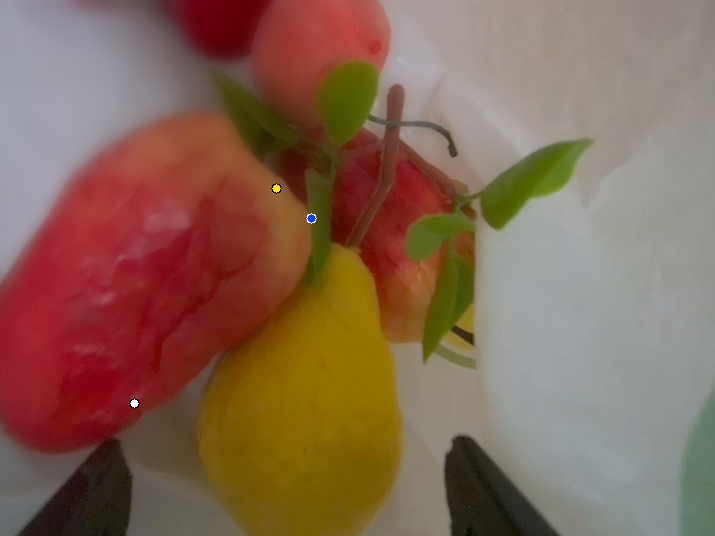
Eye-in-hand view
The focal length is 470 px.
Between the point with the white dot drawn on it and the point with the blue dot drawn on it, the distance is 0.053 metres.
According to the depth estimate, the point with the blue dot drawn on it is 0.111 metres from the camera.
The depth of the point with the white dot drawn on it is 0.096 metres.
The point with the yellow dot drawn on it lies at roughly 0.098 metres from the camera.
